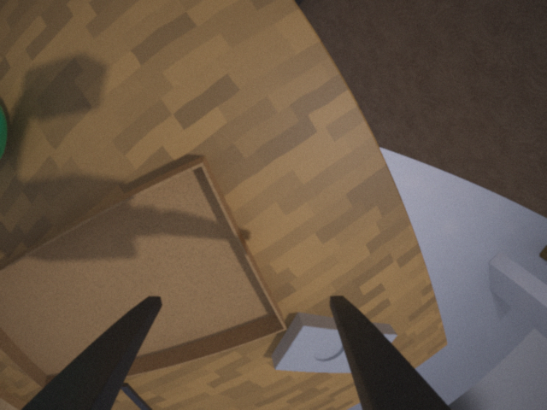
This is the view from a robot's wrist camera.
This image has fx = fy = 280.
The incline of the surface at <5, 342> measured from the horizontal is 90°.
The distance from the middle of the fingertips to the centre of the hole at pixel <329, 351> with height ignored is 12.6 centimeters.
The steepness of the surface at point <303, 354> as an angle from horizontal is 0°.
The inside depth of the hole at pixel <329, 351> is 0.3 centimeters.
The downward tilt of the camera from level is 67°.
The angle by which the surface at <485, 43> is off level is 90°.
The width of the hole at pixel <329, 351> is 2.7 centimeters.
